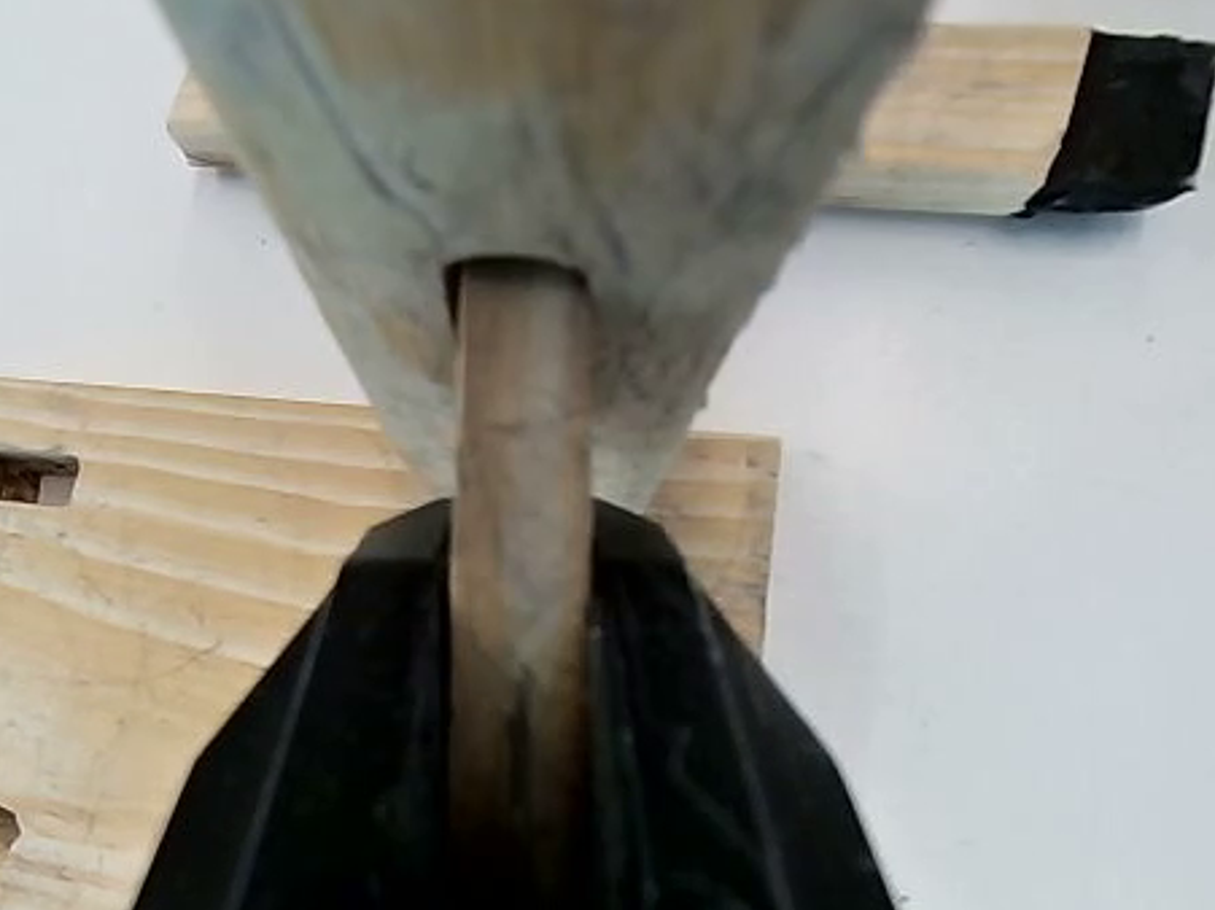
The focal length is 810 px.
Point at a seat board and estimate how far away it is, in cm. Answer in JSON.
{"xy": [122, 574], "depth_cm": 16.7}
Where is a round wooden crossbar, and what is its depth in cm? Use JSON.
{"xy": [523, 386], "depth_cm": 6.8}
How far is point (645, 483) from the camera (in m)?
0.12
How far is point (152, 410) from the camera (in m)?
0.17
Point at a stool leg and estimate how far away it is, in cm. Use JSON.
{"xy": [968, 119], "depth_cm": 15.5}
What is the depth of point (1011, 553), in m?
0.16
